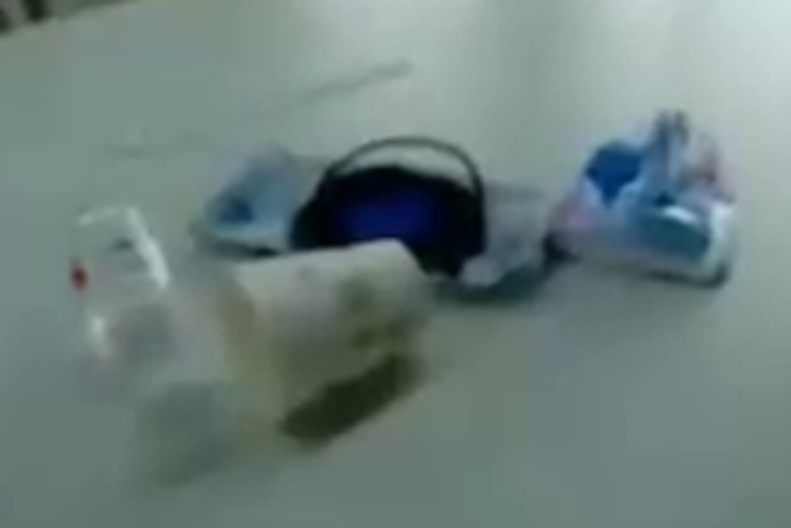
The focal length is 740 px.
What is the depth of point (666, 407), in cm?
31.0
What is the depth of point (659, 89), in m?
0.648
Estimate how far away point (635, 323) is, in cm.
36.4
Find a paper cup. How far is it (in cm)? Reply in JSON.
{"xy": [316, 319], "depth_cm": 30.1}
